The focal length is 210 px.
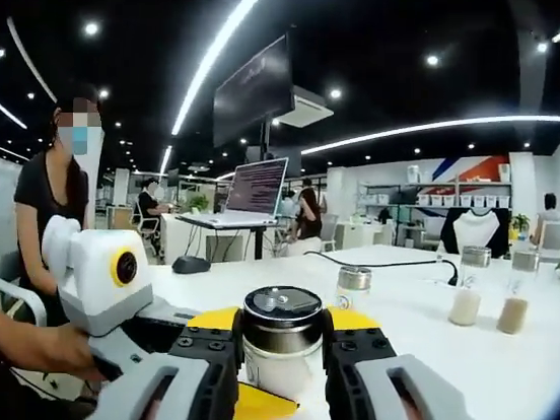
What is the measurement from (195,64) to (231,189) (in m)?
2.593

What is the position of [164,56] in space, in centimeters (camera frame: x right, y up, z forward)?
(-160.0, 213.3, 207.0)

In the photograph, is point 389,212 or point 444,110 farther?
point 389,212

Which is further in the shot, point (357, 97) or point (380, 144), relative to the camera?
point (380, 144)

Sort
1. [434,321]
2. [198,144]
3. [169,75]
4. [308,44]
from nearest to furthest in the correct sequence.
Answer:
1. [434,321]
2. [308,44]
3. [169,75]
4. [198,144]

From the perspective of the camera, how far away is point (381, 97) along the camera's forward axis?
2.907 m

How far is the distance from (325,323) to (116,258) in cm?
12.8

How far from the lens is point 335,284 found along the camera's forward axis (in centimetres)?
45.5

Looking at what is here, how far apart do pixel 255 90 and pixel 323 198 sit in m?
5.223

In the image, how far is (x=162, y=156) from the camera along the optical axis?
5.459 meters

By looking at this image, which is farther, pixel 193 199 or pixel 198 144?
pixel 198 144

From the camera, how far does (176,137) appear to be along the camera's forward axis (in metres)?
4.862

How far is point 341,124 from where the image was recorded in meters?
4.078

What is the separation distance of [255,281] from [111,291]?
1.230 ft

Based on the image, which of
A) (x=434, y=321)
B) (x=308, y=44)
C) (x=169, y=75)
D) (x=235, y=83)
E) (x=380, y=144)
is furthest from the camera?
(x=380, y=144)

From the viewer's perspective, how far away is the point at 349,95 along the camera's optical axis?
3.051 metres

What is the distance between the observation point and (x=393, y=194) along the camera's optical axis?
3.542 metres

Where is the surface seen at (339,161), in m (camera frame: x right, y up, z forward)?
(1.724, 1.410, 5.976)

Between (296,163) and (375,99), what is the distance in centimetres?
220.7

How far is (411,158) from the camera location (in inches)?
188.22

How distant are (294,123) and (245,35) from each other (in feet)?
6.202

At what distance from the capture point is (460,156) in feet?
11.987

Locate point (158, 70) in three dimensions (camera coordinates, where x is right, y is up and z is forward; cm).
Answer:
(-184.6, 212.3, 235.1)
